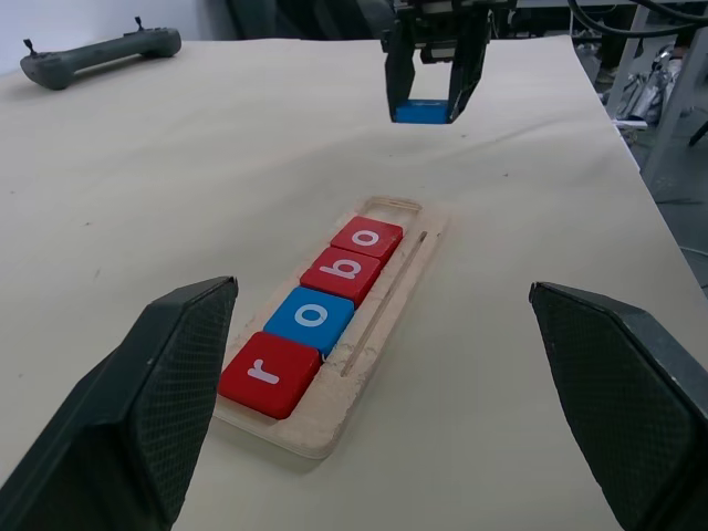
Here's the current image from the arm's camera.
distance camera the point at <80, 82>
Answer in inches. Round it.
24in
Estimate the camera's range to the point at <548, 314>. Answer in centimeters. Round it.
9cm
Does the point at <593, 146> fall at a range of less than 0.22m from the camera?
No
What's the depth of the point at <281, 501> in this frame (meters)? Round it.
0.14m
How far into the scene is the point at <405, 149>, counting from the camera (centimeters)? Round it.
36cm
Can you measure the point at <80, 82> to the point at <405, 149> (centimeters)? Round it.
52cm
